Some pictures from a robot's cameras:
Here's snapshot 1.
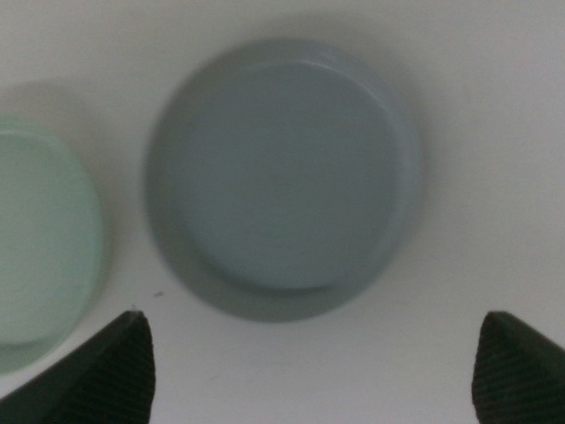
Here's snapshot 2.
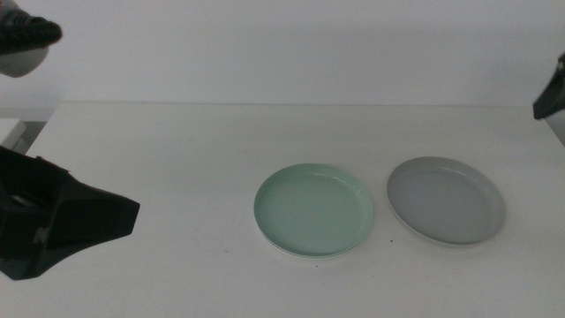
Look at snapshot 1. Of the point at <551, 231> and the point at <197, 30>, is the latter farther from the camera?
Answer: yes
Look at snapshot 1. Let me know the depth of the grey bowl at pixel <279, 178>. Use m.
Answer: about 0.355 m
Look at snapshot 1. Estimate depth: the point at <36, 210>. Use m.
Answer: about 0.397 m
